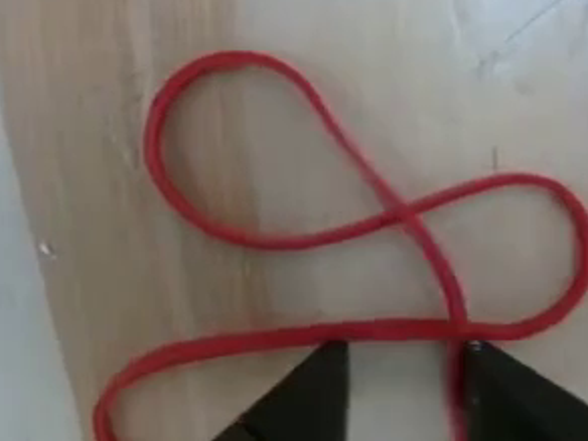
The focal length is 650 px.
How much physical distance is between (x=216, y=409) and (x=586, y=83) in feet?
0.253

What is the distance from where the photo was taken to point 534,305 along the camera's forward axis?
0.334ft

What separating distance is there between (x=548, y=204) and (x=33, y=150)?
78 mm

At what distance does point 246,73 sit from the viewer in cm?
9.6

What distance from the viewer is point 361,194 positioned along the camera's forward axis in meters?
0.099

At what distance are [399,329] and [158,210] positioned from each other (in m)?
0.042

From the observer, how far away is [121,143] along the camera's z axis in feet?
0.324

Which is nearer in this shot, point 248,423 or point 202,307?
point 248,423

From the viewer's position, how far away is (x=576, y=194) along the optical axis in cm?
9.8

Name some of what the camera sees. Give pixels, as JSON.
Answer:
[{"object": "red rubber band", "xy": [351, 331]}]

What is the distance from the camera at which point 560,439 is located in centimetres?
6.6

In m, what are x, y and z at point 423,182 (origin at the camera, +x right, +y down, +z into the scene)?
(0.020, -0.006, 0.099)

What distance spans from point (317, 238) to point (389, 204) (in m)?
0.012

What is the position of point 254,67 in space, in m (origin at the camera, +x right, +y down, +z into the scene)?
(-0.005, -0.022, 0.096)

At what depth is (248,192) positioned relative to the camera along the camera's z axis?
3.92 inches

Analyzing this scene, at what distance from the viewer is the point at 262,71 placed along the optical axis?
9.6cm

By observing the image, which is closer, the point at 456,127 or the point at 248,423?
the point at 248,423
